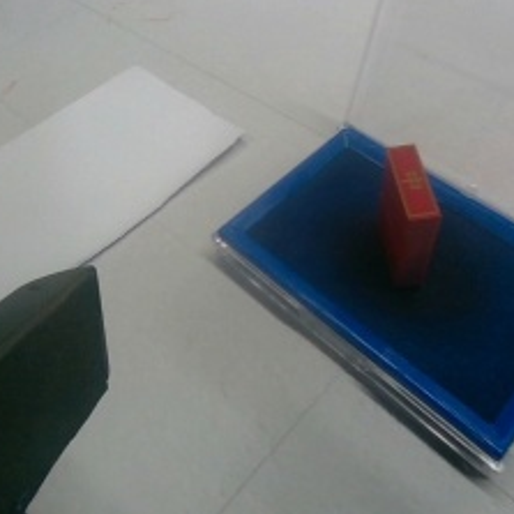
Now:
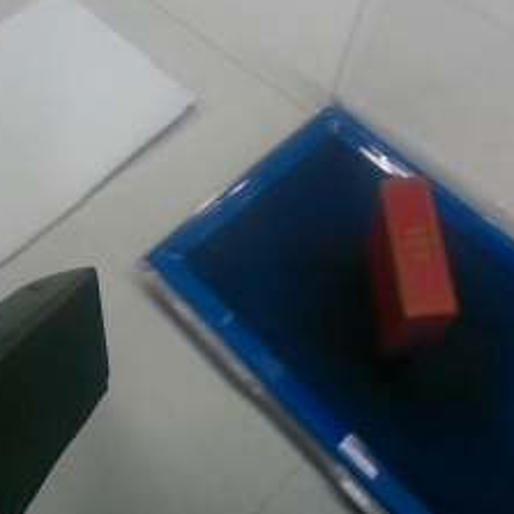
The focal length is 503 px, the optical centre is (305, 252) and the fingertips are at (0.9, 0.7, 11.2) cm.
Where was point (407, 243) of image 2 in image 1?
[405, 180]
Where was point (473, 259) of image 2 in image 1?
[457, 220]
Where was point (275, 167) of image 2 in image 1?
[307, 169]
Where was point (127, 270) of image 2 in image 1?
[199, 249]
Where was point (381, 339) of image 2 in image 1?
[393, 268]
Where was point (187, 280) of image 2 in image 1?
[248, 245]
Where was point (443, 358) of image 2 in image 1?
[440, 284]
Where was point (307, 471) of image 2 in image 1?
[346, 377]
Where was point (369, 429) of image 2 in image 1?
[391, 334]
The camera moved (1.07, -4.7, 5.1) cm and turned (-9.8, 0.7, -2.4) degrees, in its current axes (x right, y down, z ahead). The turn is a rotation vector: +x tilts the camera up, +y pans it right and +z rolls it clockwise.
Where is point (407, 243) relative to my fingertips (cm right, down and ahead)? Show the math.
Match in image 1: (405, 180)
Lens distortion: small
Without the rotation = (405, 180) rotated by (9.8, -0.7, 2.4) degrees = (407, 94)
Shift in y = 94 - 243 = -149 px
Pixels from centre = 94 - 252 = -158 px
Depth = (focal length * move down - pixels from centre * move ahead) / shift = (503 * (-4.7) - (-158) * 5.1) / (-149) = (-2364.1 - (-805.8)) / (-149) = -1558.3 / (-149) = 10.5 cm
Right of the camera = (x - centre x) * depth / focal length = (407 - 305) * 10.5 / 503 = 2.1 cm
Down from the camera = (y - centre y) * depth / focal length = (243 - 252) * 10.5 / 503 = -0.2 cm
From the fingertips = (right, down, depth) - fingertips = (2.1, -0.2, 10.5) - (0.9, 0.7, 11.2) = (1.2, -0.9, -0.7) cm
Between the fingers? maybe
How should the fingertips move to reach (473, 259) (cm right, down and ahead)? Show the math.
Match in image 1: (457, 220)
Lens distortion: small
Without the rotation = (457, 220) rotated by (9.8, -0.7, 2.4) degrees = (457, 139)
Shift in y = 139 - 259 = -120 px
Pixels from centre = 139 - 252 = -113 px
Depth = (focal length * move down - pixels from centre * move ahead) / shift = (503 * (-4.7) - (-113) * 5.1) / (-120) = (-2364.1 - (-576.3)) / (-120) = -1787.8 / (-120) = 14.9 cm
Right of the camera = (x - centre x) * depth / focal length = (473 - 305) * 14.9 / 503 = 5.0 cm
Down from the camera = (y - centre y) * depth / focal length = (259 - 252) * 14.9 / 503 = 0.2 cm
From the fingertips = (right, down, depth) - fingertips = (5.0, 0.2, 14.9) - (0.9, 0.7, 11.2) = (4.1, -0.5, 3.7) cm
Between the fingers? no
